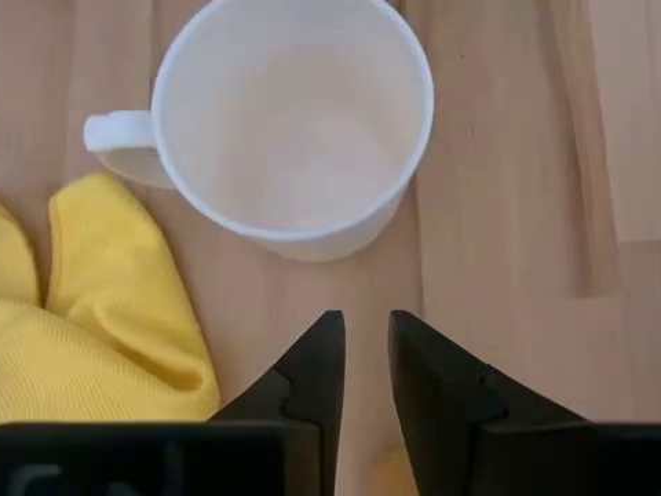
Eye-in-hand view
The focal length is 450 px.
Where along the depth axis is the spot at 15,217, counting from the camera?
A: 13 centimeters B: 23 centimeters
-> B: 23 centimeters
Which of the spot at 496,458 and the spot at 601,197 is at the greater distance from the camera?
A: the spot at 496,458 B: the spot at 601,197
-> B: the spot at 601,197
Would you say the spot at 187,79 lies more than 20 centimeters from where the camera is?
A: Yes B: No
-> B: No
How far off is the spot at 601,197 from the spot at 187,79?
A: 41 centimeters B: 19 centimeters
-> B: 19 centimeters
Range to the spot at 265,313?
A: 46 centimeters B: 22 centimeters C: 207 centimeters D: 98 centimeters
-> B: 22 centimeters
